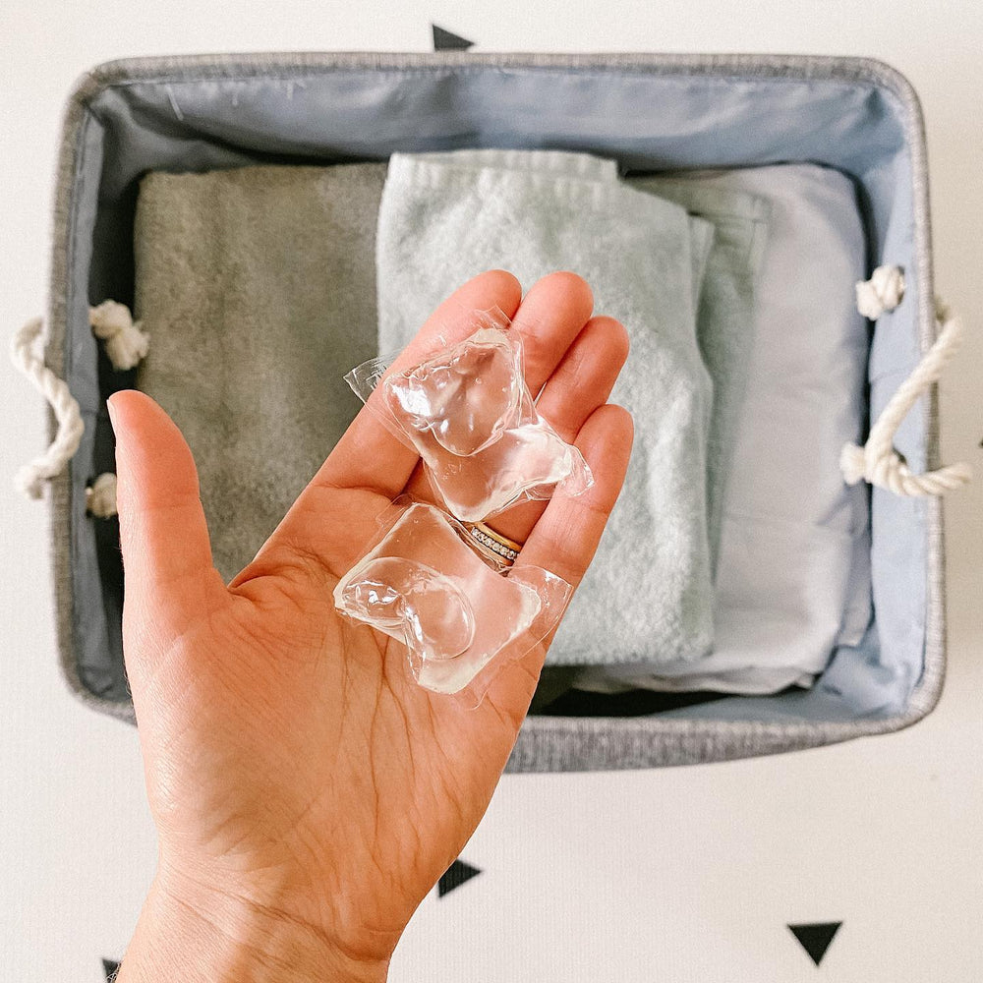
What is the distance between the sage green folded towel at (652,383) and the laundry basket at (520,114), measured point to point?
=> ~0.126 metres
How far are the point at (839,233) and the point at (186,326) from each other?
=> 0.290 metres or so.
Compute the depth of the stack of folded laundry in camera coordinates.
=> I'd estimate 0.568 metres.
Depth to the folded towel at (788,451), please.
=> About 0.603 metres.
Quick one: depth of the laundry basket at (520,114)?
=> 0.570 metres or so.
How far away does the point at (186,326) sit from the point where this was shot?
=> Its depth is about 0.584 metres.
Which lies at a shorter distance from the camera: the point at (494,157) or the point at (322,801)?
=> Going with the point at (322,801).
